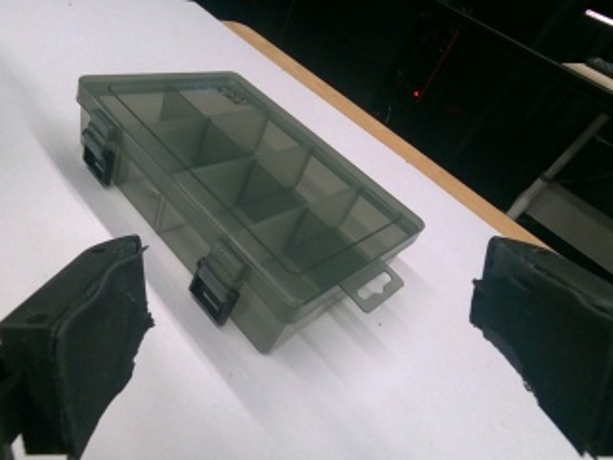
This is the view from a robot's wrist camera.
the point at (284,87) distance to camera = 48.6 centimeters.
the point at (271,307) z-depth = 18.6 centimeters.
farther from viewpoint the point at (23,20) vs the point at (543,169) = The point at (543,169).
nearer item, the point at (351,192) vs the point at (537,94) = The point at (351,192).
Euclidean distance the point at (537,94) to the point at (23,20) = 173.1 centimeters.
